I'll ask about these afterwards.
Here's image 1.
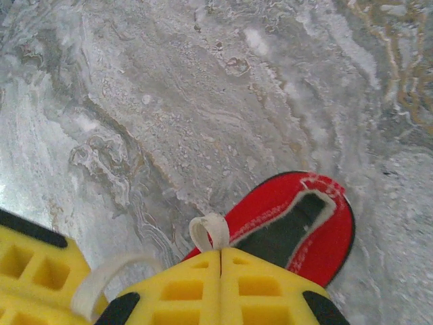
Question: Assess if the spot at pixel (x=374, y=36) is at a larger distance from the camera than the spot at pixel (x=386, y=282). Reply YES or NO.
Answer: YES

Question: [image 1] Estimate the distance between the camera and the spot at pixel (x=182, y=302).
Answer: 2.4 inches

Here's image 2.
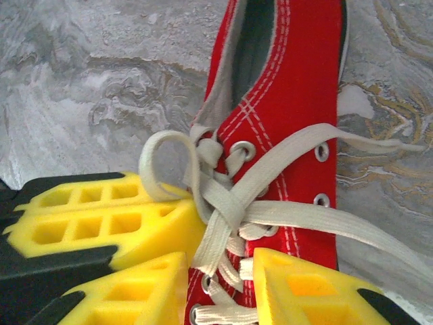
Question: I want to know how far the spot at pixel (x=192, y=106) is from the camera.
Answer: 7.5 inches

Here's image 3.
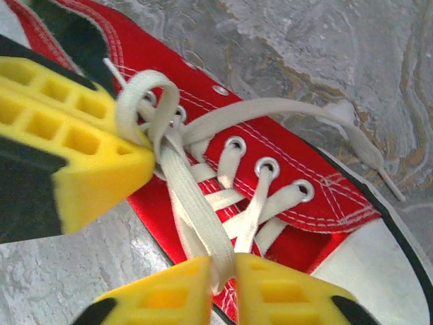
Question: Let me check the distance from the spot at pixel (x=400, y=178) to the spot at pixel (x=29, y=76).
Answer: 6.6 inches

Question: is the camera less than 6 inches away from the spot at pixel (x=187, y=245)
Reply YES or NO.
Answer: YES

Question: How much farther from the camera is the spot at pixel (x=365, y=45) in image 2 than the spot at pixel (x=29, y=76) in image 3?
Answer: 1.5 inches

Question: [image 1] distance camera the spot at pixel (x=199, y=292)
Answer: 2.8 inches

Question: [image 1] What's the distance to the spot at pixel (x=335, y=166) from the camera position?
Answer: 6.9 inches

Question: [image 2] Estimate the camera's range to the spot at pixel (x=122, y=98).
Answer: 9.1 inches

